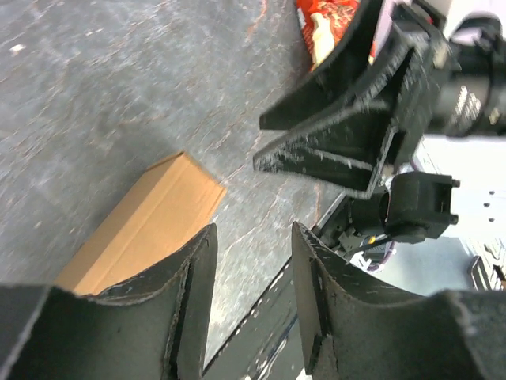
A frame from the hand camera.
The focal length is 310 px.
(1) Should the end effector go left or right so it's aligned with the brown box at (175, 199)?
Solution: left
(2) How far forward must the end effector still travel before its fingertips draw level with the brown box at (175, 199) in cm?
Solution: 6.8
